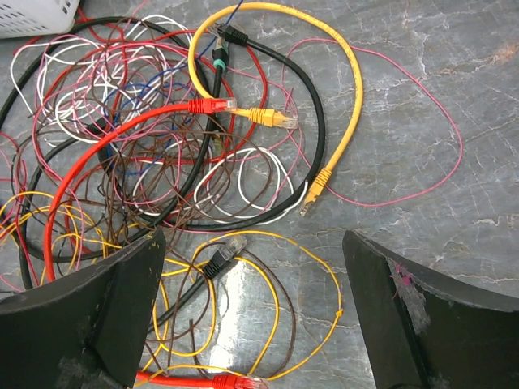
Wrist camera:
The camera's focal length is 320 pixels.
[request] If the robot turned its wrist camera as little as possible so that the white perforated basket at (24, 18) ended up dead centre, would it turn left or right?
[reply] left
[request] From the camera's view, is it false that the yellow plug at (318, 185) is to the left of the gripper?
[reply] yes
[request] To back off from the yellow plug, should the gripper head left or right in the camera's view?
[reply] left
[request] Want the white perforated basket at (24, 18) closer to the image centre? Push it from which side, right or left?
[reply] left
